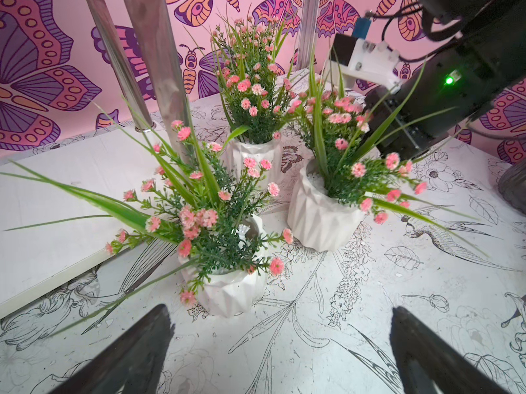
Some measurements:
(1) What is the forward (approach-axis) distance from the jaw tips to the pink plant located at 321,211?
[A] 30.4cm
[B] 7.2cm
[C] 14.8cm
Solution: [C]
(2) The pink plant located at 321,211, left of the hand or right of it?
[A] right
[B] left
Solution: [A]
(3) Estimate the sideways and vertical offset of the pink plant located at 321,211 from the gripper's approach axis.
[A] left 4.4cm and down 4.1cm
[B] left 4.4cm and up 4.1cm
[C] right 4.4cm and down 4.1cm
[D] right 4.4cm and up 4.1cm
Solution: [C]
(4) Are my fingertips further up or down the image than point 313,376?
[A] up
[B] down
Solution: [A]
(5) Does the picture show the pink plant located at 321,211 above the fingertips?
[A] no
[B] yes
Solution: [B]
